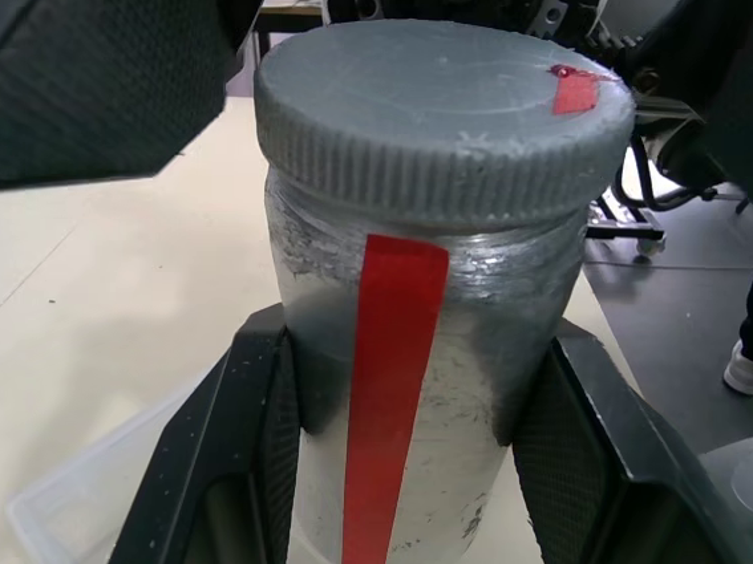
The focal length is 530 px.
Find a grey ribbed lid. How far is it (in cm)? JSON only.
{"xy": [416, 122], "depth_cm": 5.6}
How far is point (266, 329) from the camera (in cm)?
7.9
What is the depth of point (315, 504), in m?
0.095
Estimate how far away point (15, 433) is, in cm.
27.9
